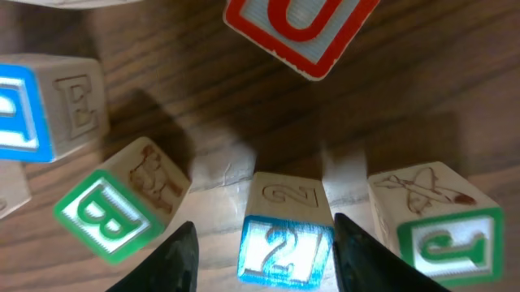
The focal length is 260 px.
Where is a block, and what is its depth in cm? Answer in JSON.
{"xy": [288, 229], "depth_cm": 8.4}
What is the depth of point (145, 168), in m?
0.10
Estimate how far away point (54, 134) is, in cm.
8.1
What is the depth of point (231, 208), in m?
0.12
